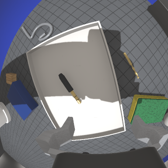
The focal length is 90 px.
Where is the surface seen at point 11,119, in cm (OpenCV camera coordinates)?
(-30.2, 14.1, 24.2)

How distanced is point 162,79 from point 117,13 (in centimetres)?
17.7

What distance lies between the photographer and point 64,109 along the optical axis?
181 mm

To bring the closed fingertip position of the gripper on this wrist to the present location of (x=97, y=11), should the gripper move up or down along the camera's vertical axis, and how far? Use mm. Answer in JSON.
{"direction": "up", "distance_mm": 196}

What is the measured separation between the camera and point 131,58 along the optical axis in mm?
140

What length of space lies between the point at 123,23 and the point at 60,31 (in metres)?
0.13

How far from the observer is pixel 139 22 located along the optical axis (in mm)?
118

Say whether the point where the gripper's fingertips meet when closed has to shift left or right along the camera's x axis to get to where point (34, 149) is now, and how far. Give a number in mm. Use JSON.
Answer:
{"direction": "left", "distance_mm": 268}

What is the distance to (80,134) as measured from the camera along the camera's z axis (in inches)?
7.62

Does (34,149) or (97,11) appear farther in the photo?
(34,149)

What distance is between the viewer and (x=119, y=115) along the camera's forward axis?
0.17m

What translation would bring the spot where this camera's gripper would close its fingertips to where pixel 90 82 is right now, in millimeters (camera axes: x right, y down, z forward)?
(-11, -52, 65)

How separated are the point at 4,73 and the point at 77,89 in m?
0.25

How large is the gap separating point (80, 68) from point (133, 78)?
0.346 feet

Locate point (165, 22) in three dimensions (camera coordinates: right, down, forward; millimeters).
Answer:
(164, -133, 83)

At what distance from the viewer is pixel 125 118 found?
17.0cm

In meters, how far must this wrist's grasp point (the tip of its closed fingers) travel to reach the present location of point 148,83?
0.13

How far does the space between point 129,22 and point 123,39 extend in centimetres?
4.3

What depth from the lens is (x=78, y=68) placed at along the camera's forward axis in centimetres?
15.6

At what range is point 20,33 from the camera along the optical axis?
0.16 metres

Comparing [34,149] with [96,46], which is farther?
[34,149]

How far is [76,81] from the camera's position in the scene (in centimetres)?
16.2

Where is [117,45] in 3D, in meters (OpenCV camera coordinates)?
(0.061, -0.071, 0.138)

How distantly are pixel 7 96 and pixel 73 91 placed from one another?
19.7 centimetres
